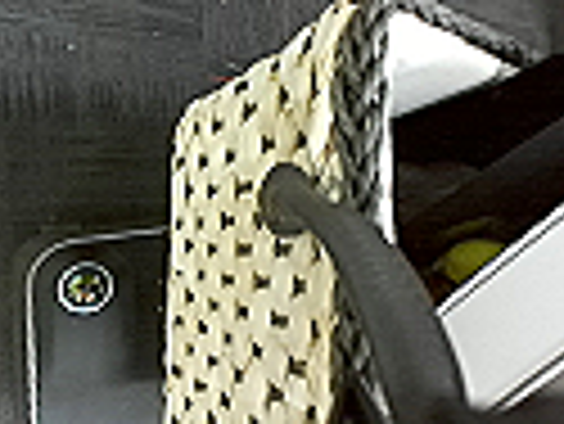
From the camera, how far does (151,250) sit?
496 millimetres

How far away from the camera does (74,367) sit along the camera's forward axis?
432mm

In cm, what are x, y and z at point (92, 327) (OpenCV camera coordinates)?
(-20.7, 12.6, 44.8)

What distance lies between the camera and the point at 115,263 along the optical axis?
1.556 ft

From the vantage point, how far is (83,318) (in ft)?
1.460

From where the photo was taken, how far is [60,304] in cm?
43.8

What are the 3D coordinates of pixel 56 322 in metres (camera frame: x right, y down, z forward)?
(-0.237, 0.117, 0.433)

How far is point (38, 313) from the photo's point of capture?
42.8 cm

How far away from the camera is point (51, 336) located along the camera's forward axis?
429 mm

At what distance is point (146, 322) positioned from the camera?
47.5 centimetres

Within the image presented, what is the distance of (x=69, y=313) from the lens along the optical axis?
0.439 m

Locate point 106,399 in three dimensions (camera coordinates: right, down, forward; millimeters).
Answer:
(-189, 202, 438)
